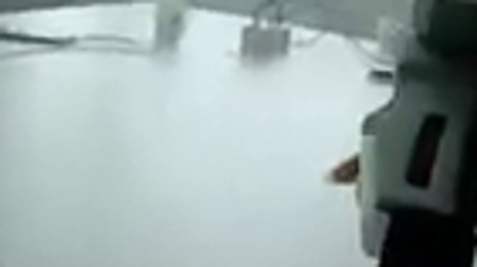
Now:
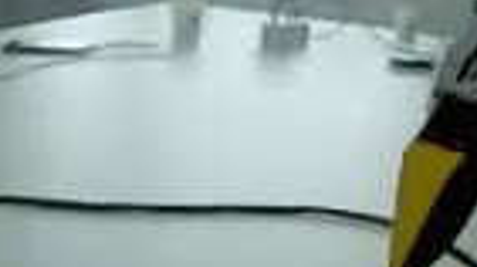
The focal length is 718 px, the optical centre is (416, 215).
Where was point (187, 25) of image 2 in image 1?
[169, 24]
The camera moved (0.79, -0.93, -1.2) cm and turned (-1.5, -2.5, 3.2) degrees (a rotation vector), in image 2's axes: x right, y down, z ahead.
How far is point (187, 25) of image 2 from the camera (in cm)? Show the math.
Match in image 1: (169, 24)
Lens distortion: too large to triangulate
Depth by eye ≈ 136.8 cm
